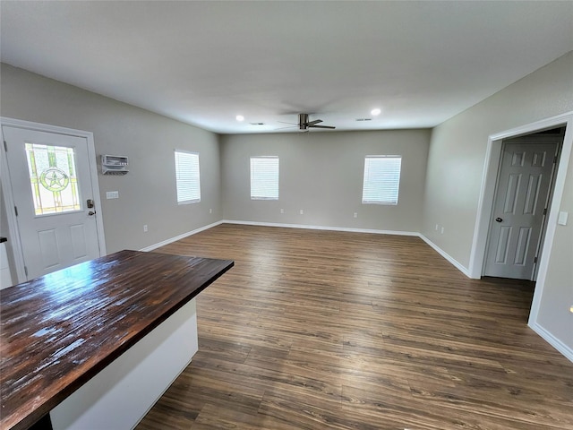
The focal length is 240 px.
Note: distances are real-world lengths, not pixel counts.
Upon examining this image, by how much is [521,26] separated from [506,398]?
2.67 meters

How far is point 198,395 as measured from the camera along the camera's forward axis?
1.63 meters

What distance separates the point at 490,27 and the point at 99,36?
122 inches

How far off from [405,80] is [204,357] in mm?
3525

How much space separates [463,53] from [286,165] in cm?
469

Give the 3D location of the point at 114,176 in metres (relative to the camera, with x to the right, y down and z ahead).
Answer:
(-2.77, -0.61, 3.86)

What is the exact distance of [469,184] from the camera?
3736mm

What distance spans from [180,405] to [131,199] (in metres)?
3.65

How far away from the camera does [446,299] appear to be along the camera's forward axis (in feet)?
9.60

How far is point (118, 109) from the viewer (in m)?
3.83

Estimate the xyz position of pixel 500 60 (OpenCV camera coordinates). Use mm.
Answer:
(2057, -1482, 2299)

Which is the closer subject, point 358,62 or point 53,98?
point 358,62

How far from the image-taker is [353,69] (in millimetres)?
2553

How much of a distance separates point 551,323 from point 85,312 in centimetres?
355

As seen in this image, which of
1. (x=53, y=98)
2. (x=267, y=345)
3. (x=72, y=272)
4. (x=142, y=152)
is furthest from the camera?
(x=142, y=152)

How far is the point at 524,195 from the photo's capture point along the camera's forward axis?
10.8 ft

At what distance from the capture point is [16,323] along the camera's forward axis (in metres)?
1.01

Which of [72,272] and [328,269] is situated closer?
[72,272]

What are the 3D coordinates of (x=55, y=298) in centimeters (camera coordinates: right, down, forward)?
(-118, 43, 123)

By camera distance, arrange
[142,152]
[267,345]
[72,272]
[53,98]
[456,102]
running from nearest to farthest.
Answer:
1. [72,272]
2. [267,345]
3. [53,98]
4. [456,102]
5. [142,152]

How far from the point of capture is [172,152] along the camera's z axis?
5094mm

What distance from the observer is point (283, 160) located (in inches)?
260

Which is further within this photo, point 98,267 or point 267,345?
point 267,345
